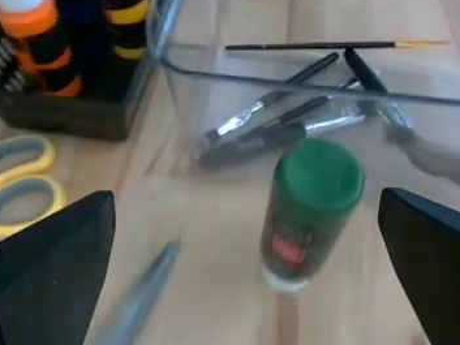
the pot near (315, 205) left or right of hand: Right.
jaw tips to the pot near (315, 205) forward along the gripper's pointing direction: 3.6 cm.
